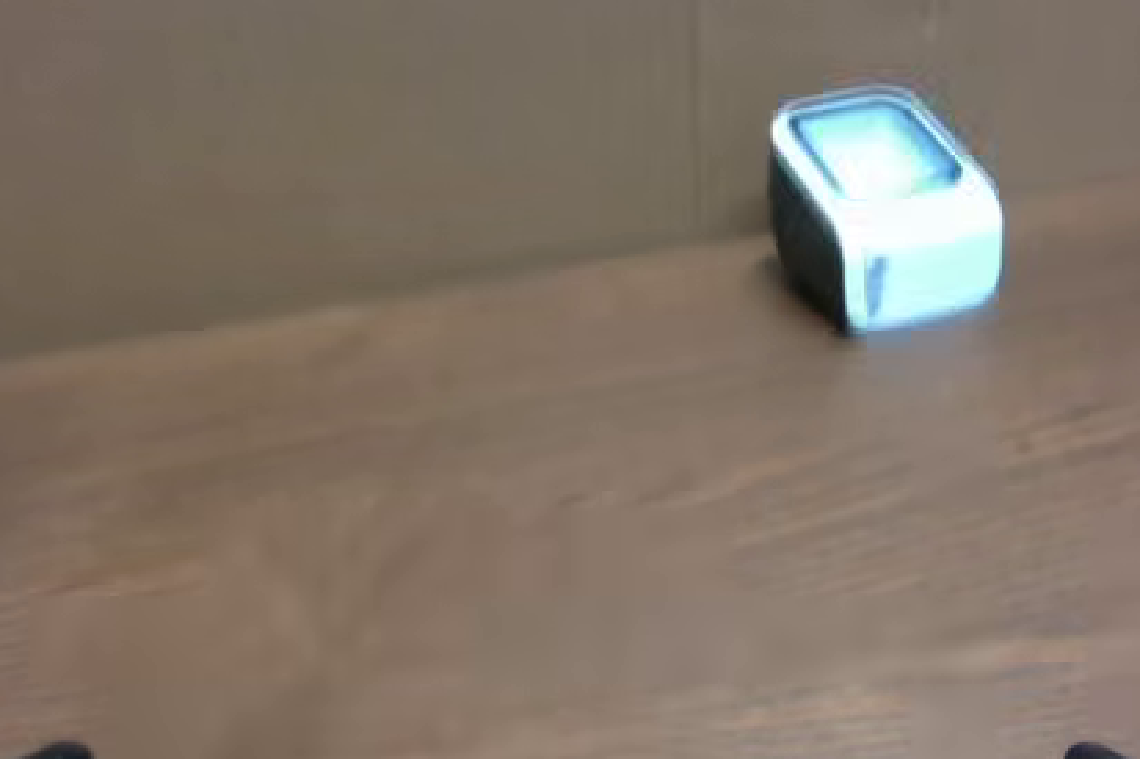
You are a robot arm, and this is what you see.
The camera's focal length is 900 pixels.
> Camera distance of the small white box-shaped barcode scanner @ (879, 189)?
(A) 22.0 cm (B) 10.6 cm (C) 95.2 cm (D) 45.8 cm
D
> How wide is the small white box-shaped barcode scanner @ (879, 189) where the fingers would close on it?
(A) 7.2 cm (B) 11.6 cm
B
